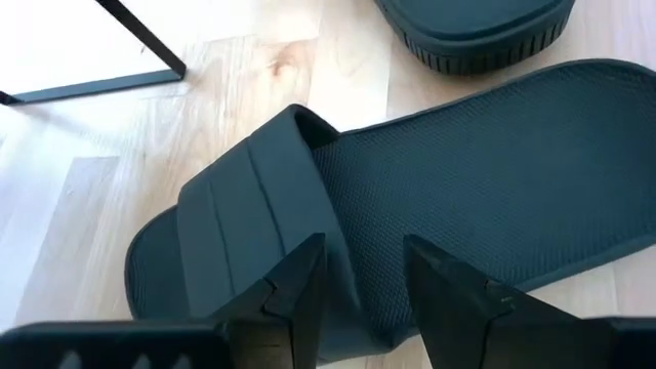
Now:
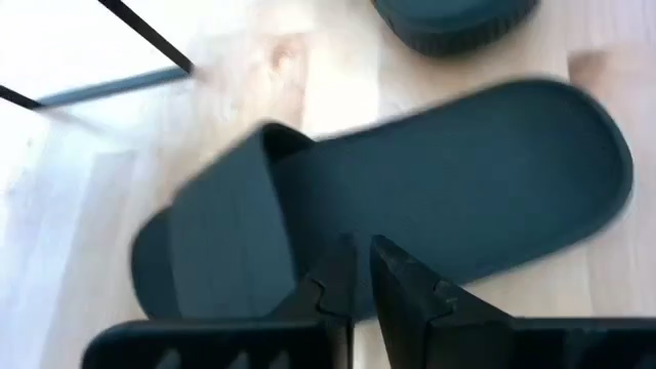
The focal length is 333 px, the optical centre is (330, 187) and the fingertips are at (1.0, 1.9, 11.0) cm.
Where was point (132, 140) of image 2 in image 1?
[115, 144]
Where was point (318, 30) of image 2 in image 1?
[323, 39]
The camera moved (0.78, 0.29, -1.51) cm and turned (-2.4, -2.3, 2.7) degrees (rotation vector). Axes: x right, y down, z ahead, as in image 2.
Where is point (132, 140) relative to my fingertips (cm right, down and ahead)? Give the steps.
Same point in image 1: (115, 144)
Lens distortion: small
Corrected for the turn = (115, 144) rotated by (2.4, 2.3, -2.7) degrees = (130, 141)
Disparity in x = 130 − 132 = -2 px, too small to triangulate
Depth ≈ 26.0 cm
Right of the camera = (x − centre x) × depth ÷ focal length = (132 − 330) × 26.0 ÷ 333 = -15.5 cm
Down from the camera = (y − centre y) × depth ÷ focal length = (140 − 187) × 26.0 ÷ 333 = -3.7 cm
Offset = (right, down, depth) − fingertips = (-15.5, -3.7, 26.0) − (1.0, 1.9, 11.0) = (-16.5, -5.6, 15.0) cm
Between the fingers? no
